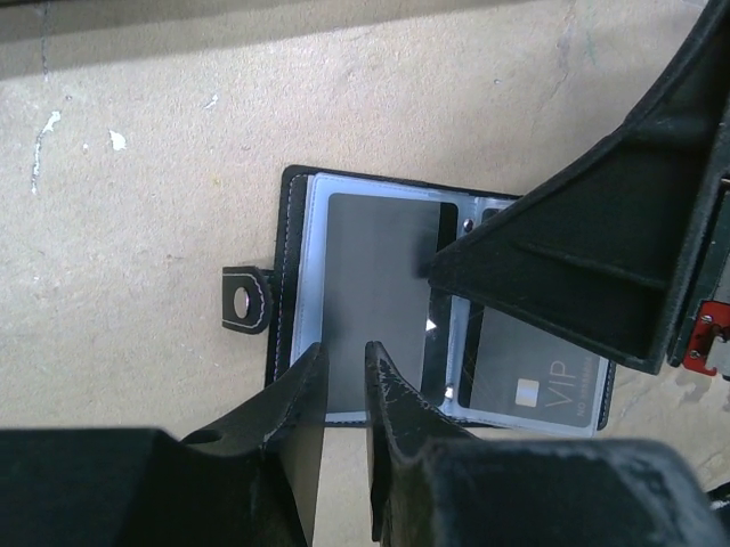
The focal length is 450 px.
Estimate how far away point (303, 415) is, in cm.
8.7
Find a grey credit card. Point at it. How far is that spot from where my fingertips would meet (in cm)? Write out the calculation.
Where the fingertips would meet: pixel (345, 352), depth ~ 14.8 cm
Grey credit card: pixel (522, 373), depth ~ 18.3 cm
Forward = object depth - fingertip depth = 18.3 - 14.8 = 3.5 cm
Right of the fingertips ~ 7.1 cm
Down from the fingertips ~ 1.5 cm
Distance = sqrt(forward**2 + right**2 + down**2) = sqrt(3.5**2 + 7.1**2 + 1.5**2) = 8.1 cm
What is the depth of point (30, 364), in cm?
16.0
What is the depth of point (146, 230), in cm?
16.5
